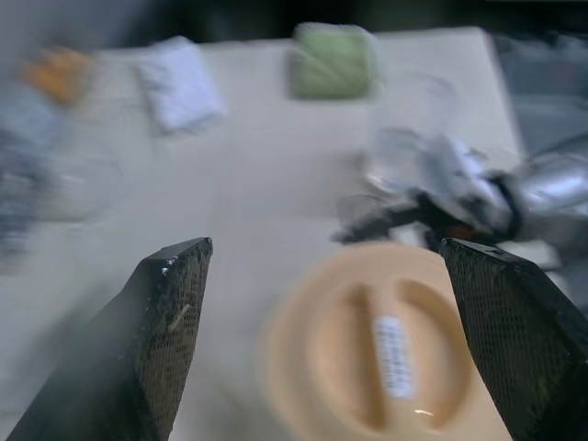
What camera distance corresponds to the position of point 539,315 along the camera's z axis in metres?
0.06

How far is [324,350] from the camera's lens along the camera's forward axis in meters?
0.19

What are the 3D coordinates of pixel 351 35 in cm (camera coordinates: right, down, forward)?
(9.2, -27.7, 53.6)

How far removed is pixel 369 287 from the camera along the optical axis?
19.7 centimetres

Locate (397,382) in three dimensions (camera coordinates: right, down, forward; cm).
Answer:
(5.0, 7.5, 16.8)

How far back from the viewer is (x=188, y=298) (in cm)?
7.8

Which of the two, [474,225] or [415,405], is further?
[474,225]

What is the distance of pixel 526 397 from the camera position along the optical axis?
0.07 meters

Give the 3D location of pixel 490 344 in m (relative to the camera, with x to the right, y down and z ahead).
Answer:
(0.043, 0.026, 0.077)

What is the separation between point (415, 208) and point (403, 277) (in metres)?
0.11

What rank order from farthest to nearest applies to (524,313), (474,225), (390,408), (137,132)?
1. (137,132)
2. (474,225)
3. (390,408)
4. (524,313)

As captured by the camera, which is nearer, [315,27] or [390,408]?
[390,408]

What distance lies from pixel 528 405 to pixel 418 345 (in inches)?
4.93

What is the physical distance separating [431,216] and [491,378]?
216mm

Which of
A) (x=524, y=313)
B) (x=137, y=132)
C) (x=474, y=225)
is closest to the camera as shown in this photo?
(x=524, y=313)

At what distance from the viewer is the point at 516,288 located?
0.07 m

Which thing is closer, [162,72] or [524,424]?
[524,424]

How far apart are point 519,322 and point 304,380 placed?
136mm

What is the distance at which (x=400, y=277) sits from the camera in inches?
7.77

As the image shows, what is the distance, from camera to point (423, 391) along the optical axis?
0.17 meters

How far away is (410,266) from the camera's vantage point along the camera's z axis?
0.20 meters

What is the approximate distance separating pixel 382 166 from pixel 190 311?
0.41 meters
